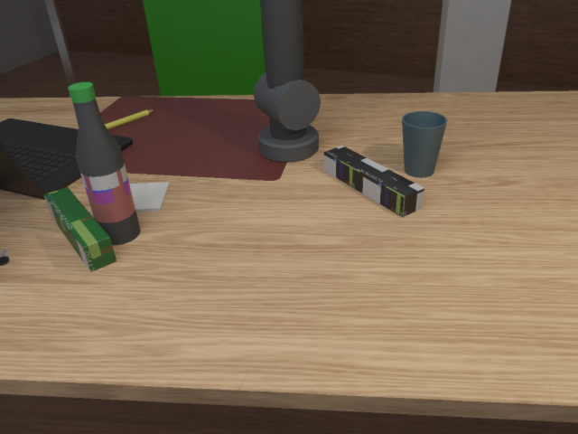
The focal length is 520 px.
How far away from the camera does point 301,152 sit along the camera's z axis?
0.954 metres

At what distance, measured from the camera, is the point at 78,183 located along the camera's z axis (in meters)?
0.937

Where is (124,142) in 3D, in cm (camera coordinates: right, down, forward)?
(-33.1, -15.0, 104.5)

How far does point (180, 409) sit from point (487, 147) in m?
1.158

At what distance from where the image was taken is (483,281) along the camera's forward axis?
66.3cm

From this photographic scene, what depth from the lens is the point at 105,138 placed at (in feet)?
2.282

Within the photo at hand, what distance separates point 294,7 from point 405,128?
0.875 feet

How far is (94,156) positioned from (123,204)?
0.083 meters

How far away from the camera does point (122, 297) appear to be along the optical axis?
671 millimetres

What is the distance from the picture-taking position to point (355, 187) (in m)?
0.868

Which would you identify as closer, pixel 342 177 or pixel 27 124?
pixel 342 177

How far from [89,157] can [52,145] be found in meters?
0.422

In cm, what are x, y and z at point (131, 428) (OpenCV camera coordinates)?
(-46.1, 61.6, 152.1)

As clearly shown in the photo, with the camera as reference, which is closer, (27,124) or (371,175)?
(371,175)

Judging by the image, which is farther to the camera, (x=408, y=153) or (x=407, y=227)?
(x=408, y=153)

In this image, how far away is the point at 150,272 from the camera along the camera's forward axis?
0.711 m

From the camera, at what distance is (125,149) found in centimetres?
104.5

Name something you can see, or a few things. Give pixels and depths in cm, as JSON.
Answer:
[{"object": "cup", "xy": [422, 142], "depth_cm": 85.0}, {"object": "box", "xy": [374, 181], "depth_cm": 82.0}, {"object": "bottle", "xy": [103, 169], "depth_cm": 70.2}]
